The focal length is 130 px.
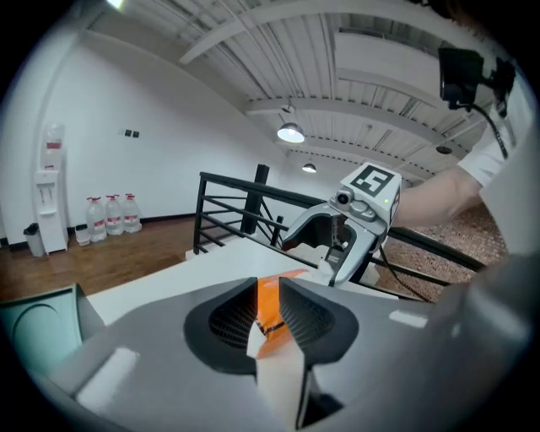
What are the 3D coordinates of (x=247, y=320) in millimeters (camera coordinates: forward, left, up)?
(85, 18, -84)

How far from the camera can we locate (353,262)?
4.67 inches

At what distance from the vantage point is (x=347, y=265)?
120mm

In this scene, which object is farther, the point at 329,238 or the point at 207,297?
the point at 329,238

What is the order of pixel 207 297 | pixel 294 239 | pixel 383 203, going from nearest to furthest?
pixel 207 297 < pixel 383 203 < pixel 294 239

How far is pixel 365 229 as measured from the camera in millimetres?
138

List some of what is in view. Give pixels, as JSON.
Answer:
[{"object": "orange pack", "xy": [268, 305]}]

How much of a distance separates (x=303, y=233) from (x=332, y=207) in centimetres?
6.2

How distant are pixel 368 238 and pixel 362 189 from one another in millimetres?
70

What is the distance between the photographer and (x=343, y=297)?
0.208 ft

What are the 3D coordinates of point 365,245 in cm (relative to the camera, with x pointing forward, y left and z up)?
(12.6, -11.1, -3.5)

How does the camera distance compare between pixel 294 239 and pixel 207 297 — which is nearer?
pixel 207 297

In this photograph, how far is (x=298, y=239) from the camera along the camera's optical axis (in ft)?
0.63

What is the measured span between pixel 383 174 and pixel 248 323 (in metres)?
0.24

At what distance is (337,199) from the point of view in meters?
0.18

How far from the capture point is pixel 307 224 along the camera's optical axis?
0.19m

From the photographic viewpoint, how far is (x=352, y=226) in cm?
15.0

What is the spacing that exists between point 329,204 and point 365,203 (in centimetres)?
5.6
